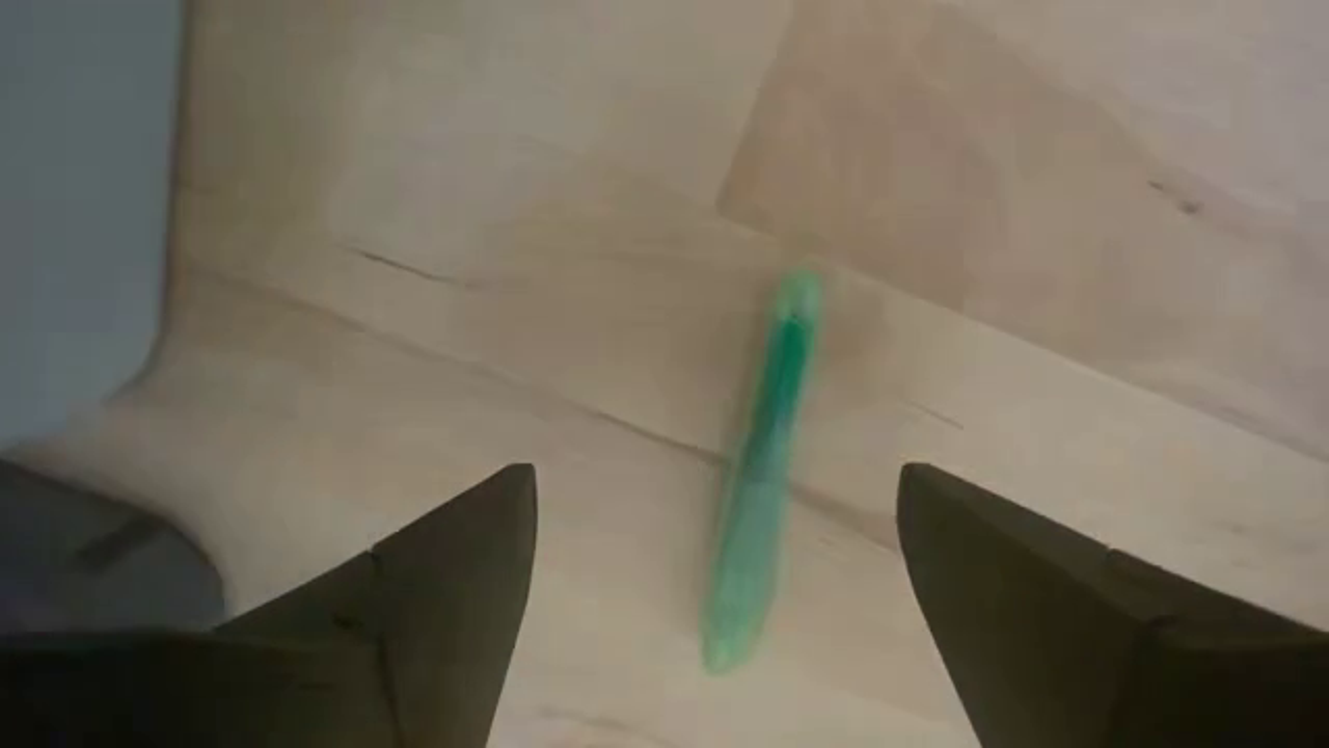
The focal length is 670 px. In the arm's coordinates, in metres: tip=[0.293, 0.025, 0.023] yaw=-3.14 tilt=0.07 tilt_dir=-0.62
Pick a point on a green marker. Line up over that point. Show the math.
Green marker: pixel (756, 483)
Where the gripper would land: (719, 414)
Gap right in the image ≈ 0.009 m
Gap up in the image ≈ -0.015 m
Image right, in the arm's axes = (cos(yaw), sin(yaw)) = (cos(-3.14), sin(-3.14)) = (-1.000, -0.002)
Image up, in the arm's axes = (-sin(yaw), cos(yaw)) = (0.002, -1.000)
Move = gap right · image right + gap up · image up = 0.009 · (-1.000, -0.002) + (-0.015) · (0.002, -1.000) = (-0.009, 0.015) m
Target = tip + move = (0.293, 0.025) + (-0.009, 0.015) = (0.284, 0.040) m
Distance to move = √((-0.009)² + 0.015²) = 0.017 m
Lined up to begin with (within 0.02 m)? 0.017 < 0.02, so yes
